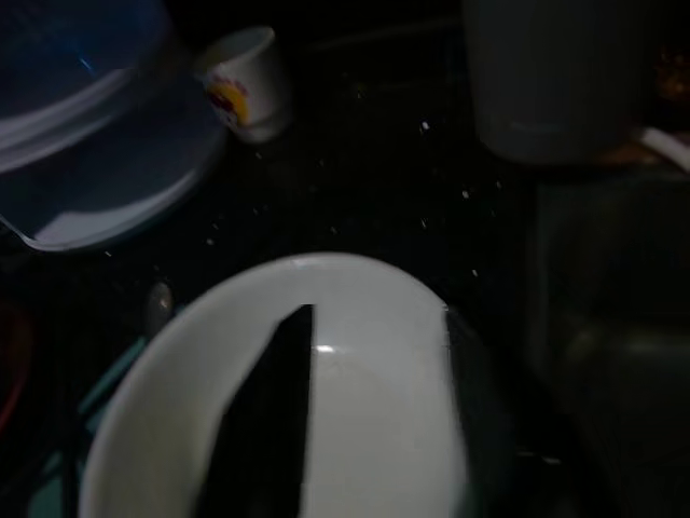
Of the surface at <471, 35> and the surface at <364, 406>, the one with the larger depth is the surface at <471, 35>.
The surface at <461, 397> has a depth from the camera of 3 inches.
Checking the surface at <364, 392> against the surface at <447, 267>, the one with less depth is the surface at <364, 392>.
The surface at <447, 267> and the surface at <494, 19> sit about 5 inches from each other.
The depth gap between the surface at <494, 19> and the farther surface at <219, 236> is 4 inches.
